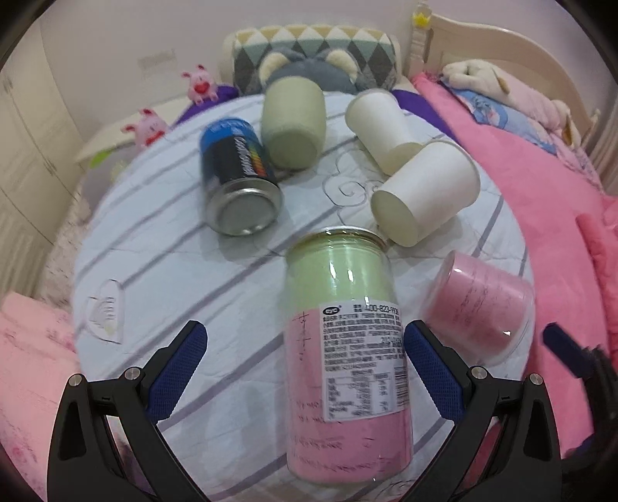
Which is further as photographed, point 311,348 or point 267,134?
point 267,134

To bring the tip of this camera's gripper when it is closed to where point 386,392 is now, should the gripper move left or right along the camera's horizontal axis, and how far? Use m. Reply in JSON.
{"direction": "right", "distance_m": 0.036}

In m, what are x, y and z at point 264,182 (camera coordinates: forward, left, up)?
(0.165, 0.029, 0.052)

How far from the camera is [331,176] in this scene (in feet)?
0.773

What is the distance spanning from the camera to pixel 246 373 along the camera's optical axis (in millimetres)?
144

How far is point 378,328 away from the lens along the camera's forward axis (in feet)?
0.337

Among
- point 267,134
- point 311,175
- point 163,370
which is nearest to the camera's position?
point 163,370

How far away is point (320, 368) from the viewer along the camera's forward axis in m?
0.097

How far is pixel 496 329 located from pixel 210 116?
44.7cm

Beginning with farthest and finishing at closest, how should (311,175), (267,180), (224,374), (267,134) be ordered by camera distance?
(311,175) > (267,134) > (267,180) > (224,374)

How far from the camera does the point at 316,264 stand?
0.406ft

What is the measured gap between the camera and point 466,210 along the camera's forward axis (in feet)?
0.685

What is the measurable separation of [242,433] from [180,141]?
0.362 metres

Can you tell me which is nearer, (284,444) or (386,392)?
(386,392)

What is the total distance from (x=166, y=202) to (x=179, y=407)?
205 millimetres

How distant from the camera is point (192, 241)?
0.653ft

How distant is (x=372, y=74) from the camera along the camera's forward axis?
71.1 cm

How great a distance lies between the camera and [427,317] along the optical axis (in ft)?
0.438

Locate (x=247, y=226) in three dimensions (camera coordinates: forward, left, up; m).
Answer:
(0.188, 0.047, 0.022)

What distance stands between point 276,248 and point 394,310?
0.111 meters

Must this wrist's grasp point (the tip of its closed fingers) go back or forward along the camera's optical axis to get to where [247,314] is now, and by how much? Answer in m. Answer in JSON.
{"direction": "forward", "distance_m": 0.035}

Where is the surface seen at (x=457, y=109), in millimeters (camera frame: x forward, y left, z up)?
(643, -584, 549)

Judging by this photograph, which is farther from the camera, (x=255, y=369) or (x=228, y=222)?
(x=228, y=222)

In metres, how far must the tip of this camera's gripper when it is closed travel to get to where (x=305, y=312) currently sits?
0.018

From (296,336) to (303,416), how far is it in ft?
0.132

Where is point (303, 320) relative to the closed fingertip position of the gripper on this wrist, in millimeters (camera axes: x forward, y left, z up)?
(-18, 0, 2)
